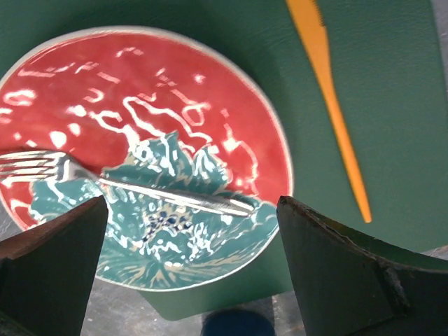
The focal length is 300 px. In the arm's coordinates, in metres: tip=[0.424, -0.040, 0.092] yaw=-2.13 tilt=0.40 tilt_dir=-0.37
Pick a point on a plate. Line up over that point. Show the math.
Plate: pixel (122, 96)
Going straight down, the gripper lands at: (200, 146)
Error right in the picture ~ -0.050 m
Error up in the picture ~ 0.035 m
Picture right, in the arm's axes = (cos(yaw), sin(yaw)) = (cos(-2.13), sin(-2.13)) = (-0.531, -0.848)
Picture up, in the arm's axes = (-sin(yaw), cos(yaw)) = (0.848, -0.531)
Move = error right * picture right + error up * picture up = -0.050 * (-0.531, -0.848) + 0.035 * (0.848, -0.531) = (0.056, 0.024) m
Goal = tip + move = (0.424, -0.040) + (0.056, 0.024) = (0.480, -0.016) m
Length of the move = sqrt(0.056**2 + 0.024**2) = 0.061 m
Lined up to begin with (within 0.02 m)? 0.061 >= 0.02, so no
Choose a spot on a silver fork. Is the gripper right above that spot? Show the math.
Silver fork: pixel (31, 166)
Going straight down, the gripper lands at: (200, 146)
Error right in the picture ~ -0.124 m
Error up in the picture ~ -0.017 m
Picture right, in the arm's axes = (cos(yaw), sin(yaw)) = (cos(-2.13), sin(-2.13)) = (-0.531, -0.848)
Picture up, in the arm's axes = (-sin(yaw), cos(yaw)) = (0.848, -0.531)
Move = error right * picture right + error up * picture up = -0.124 * (-0.531, -0.848) + (-0.017) * (0.848, -0.531) = (0.051, 0.114) m
Goal = tip + move = (0.424, -0.040) + (0.051, 0.114) = (0.475, 0.074) m
Length of the move = sqrt(0.051**2 + 0.114**2) = 0.125 m
Lined up (within 0.02 m)? 0.125 >= 0.02, so no
